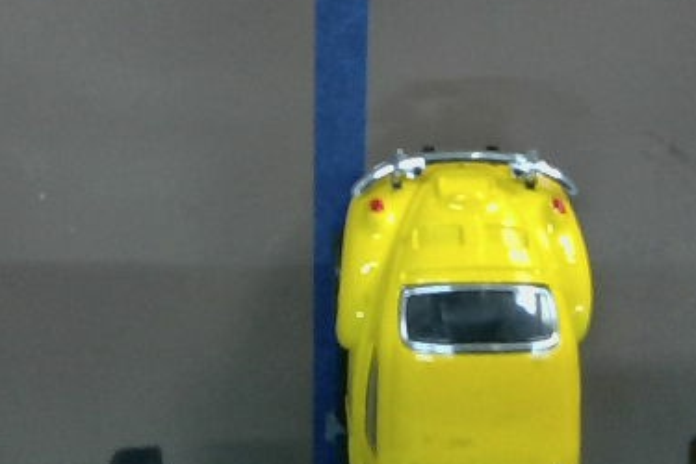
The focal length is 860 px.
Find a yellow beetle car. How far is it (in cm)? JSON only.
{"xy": [466, 275], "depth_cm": 13.7}
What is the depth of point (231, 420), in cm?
17.7
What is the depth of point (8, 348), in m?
0.17
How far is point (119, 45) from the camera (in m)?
0.16
